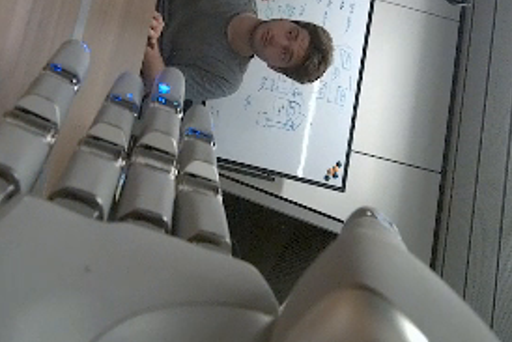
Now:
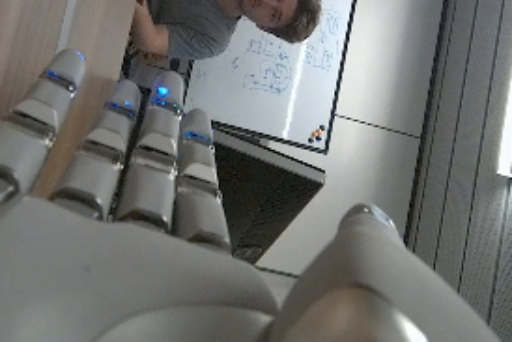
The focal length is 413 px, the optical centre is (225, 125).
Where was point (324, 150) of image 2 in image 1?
[340, 187]
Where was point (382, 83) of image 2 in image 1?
[398, 117]
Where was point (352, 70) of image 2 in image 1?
[367, 105]
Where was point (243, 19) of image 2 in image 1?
[255, 59]
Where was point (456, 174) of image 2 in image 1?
[481, 211]
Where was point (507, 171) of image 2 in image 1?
out of view
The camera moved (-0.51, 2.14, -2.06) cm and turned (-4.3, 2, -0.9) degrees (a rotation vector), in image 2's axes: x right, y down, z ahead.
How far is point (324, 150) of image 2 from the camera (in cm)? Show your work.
Match in image 1: (340, 187)
Lens distortion: small
Without the rotation = (340, 187) rotated by (4.3, -2, 0.9) degrees = (323, 157)
Disparity in y = 157 − 150 = 7 px, too small to triangulate
Depth by eye ≈ 201.6 cm
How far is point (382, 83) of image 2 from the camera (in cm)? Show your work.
Match in image 1: (398, 117)
Lens distortion: small
Without the rotation = (398, 117) rotated by (4.3, -2, 0.9) degrees = (382, 89)
Disparity in y = 89 − 83 = 6 px, too small to triangulate
Depth by eye ≈ 224.9 cm
